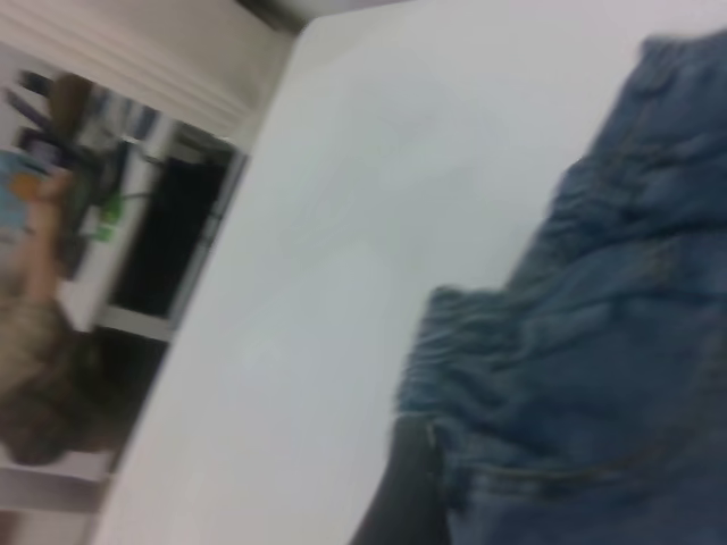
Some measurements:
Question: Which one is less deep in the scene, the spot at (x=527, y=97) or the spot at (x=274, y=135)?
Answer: the spot at (x=527, y=97)

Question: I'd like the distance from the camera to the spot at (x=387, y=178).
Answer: 49.5 cm

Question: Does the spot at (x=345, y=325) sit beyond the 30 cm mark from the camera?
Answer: yep

